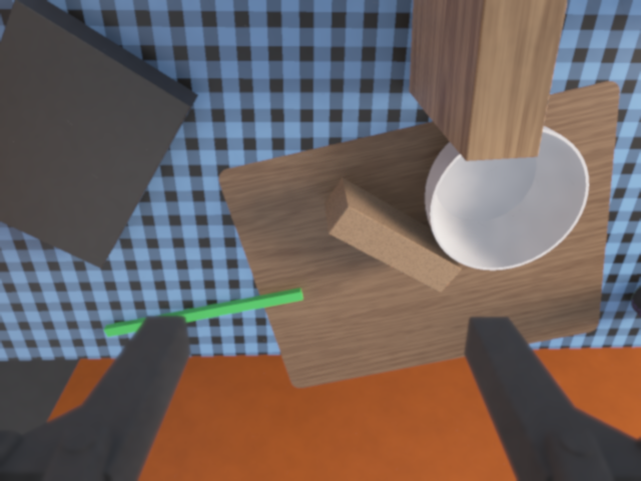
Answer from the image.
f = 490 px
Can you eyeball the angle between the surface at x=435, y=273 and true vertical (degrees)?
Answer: ~90 degrees.
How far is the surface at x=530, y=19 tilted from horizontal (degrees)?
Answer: ~0 degrees.
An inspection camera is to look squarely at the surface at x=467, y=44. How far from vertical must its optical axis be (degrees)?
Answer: ~90 degrees.
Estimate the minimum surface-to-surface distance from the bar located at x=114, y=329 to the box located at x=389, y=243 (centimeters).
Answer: ~9.7 cm.
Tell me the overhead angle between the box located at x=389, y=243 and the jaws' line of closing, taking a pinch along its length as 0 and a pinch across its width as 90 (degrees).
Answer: ~33 degrees.
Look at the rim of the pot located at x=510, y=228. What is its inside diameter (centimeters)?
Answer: ~12.7 cm.
